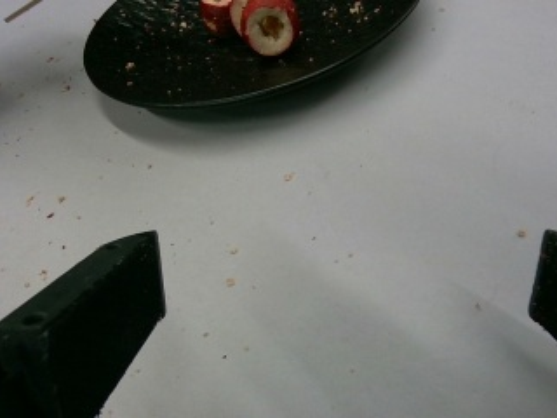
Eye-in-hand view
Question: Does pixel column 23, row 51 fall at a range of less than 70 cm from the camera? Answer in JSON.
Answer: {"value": true}

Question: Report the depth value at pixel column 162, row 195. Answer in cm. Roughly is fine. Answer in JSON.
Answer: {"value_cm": 18}

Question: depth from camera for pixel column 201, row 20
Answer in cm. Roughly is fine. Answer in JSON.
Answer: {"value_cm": 25}

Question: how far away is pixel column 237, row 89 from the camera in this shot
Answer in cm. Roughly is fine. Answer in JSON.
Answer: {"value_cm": 18}

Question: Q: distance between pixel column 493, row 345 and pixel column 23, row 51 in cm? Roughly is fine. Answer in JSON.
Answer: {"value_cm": 37}

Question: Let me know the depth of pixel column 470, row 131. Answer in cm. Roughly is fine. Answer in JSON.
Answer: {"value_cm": 15}

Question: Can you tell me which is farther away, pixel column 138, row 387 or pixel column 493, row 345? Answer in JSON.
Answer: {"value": "pixel column 138, row 387"}

